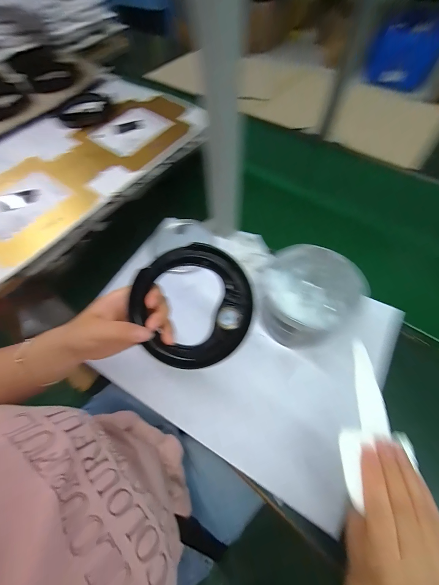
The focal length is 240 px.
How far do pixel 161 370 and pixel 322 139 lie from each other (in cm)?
70.6

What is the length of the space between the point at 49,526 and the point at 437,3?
277.0 cm

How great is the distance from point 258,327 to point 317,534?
0.859 feet

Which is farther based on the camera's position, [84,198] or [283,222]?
[283,222]

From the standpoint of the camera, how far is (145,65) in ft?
3.892

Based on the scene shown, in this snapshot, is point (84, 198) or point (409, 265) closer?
point (84, 198)

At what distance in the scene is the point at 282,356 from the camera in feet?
1.258

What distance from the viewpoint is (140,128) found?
493 mm

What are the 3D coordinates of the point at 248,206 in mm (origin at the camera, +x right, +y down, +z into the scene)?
(75, -225, 619)

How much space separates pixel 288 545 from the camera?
796 millimetres

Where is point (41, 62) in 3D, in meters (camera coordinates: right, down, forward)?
(-0.448, -0.577, 0.595)

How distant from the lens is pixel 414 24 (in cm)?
156.6

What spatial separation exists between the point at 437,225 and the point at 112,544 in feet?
2.354

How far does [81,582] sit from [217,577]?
1027mm

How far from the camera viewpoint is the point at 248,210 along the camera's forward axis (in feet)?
2.046

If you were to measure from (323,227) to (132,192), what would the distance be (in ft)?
1.509

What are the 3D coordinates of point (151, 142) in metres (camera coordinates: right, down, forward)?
(-0.133, -0.294, 0.463)

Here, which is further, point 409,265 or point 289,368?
point 409,265

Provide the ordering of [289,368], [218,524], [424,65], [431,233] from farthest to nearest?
[424,65]
[431,233]
[218,524]
[289,368]

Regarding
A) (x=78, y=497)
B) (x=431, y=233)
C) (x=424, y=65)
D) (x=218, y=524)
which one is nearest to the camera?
(x=78, y=497)

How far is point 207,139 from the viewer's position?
1.647 feet

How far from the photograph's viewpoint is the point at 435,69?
5.753 feet

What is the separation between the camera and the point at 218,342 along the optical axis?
261mm
